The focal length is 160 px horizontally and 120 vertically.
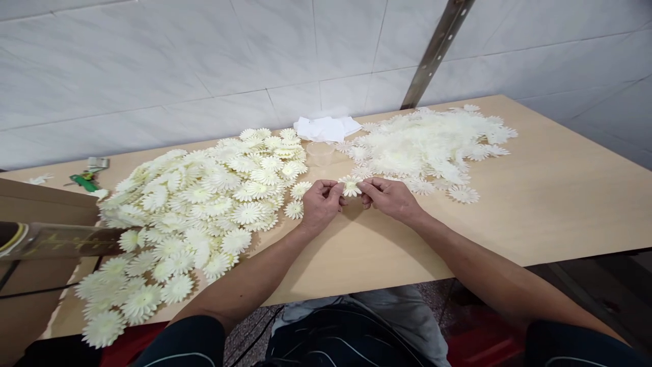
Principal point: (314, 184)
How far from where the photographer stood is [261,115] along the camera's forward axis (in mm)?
511

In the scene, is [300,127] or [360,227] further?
[300,127]

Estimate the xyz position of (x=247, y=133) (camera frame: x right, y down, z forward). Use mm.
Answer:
(-217, -220, 511)

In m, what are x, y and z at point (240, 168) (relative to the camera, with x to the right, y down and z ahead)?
(-0.170, -0.049, 0.362)

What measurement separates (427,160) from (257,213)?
1.369 ft

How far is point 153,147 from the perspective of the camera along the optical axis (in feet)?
1.862

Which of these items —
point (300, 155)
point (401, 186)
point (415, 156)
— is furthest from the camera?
point (300, 155)

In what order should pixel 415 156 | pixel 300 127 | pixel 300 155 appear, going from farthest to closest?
pixel 300 127, pixel 300 155, pixel 415 156

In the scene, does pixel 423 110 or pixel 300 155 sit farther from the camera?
pixel 423 110

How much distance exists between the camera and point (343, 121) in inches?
20.96

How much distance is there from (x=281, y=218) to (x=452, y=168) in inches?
17.27

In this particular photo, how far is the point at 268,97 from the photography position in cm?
46.2

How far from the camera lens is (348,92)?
48.4cm

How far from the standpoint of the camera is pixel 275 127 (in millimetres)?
555

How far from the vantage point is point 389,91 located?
497mm

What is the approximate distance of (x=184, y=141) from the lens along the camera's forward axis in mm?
561

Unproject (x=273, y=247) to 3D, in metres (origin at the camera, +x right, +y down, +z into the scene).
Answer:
(-0.074, 0.147, 0.281)

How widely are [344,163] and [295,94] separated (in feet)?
1.010

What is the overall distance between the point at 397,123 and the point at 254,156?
0.428 m

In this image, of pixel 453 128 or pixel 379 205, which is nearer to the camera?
pixel 379 205

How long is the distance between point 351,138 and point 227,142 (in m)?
0.384

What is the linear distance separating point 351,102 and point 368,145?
8.72 inches

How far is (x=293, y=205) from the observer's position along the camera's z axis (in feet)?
1.228
